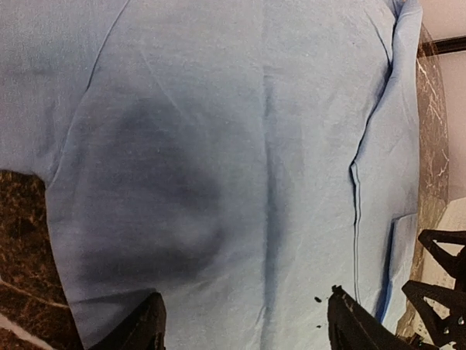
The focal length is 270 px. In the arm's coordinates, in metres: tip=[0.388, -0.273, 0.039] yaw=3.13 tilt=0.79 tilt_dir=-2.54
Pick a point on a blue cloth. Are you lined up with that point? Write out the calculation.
Blue cloth: pixel (215, 128)
Where the gripper would land if it went straight down: (218, 289)
Gap right in the picture ≈ -0.001 m
Gap up in the picture ≈ 0.069 m
Picture right, in the arm's axes = (cos(yaw), sin(yaw)) = (cos(3.13), sin(3.13)) = (-1.000, 0.012)
Picture up, in the arm's axes = (-sin(yaw), cos(yaw)) = (-0.012, -1.000)
Move = gap right × picture right + gap up × picture up = -0.001 × (-1.000, 0.012) + 0.069 × (-0.012, -1.000) = (0.000, -0.069) m
Goal = tip + move = (0.388, -0.273) + (0.000, -0.069) = (0.388, -0.342) m
Distance to move = √(0.000² + (-0.069)²) = 0.069 m
Lined up (within 0.02 m)? 0.069 ≥ 0.02, so no
